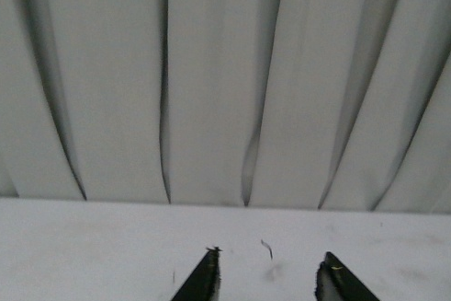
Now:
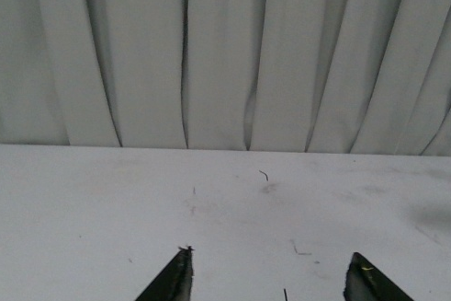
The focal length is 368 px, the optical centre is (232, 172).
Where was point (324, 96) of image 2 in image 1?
[349, 146]
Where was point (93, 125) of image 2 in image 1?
[44, 175]
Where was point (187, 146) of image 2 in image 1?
[170, 201]
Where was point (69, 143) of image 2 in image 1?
[16, 194]
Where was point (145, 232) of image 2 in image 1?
out of view
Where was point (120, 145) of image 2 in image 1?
[84, 198]
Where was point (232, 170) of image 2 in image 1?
[226, 240]
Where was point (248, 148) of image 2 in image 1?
[247, 205]
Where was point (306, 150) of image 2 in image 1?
[320, 207]
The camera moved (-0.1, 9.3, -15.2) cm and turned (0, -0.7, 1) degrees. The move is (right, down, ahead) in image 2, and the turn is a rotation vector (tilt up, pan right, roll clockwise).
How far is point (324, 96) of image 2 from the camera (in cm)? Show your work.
In image 1: (349, 146)
Lens distortion: small
Without the rotation = (349, 146) rotated by (0, 0.7, -1) degrees = (353, 144)
Shift in y = 144 − 96 = 48 px
Pixels from centre = 144 − 172 = -28 px
Depth = (focal length × move down − pixels from centre × move ahead) ÷ shift = (368 × 9.3 − (-28) × (-15.2)) ÷ 48 = (3422.4 − 425.6) ÷ 48 = 2996.8 ÷ 48 = 62.4 cm
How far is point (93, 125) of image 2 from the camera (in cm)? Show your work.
In image 1: (44, 175)
Lens distortion: small
Without the rotation = (44, 175) rotated by (0, 0.7, -1) degrees = (50, 178)
Shift in y = 178 − 125 = 53 px
Pixels from centre = 178 − 172 = 6 px
Depth = (focal length × move down − pixels from centre × move ahead) ÷ shift = (368 × 9.3 − 6 × (-15.2)) ÷ 53 = (3422.4 − (-91.2)) ÷ 53 = 3513.6 ÷ 53 = 66.3 cm
